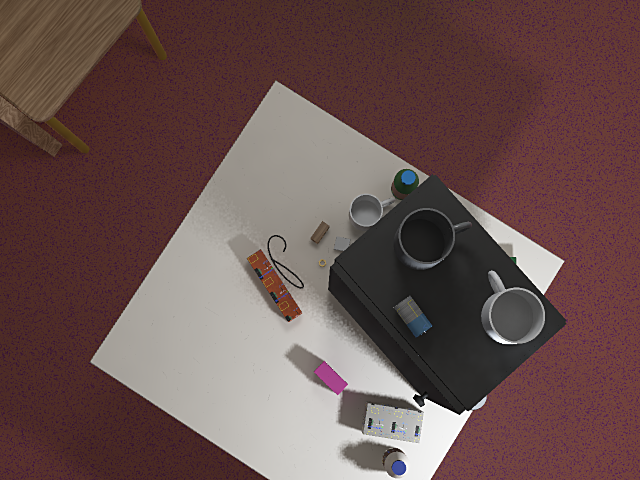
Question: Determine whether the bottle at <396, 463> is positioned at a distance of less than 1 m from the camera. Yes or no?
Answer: No

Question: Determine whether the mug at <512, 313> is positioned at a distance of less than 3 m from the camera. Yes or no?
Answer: Yes

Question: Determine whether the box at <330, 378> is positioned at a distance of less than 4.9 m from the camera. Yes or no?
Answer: Yes

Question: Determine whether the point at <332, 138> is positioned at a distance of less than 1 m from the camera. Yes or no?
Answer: No

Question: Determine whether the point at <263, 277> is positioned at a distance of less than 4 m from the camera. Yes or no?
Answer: Yes

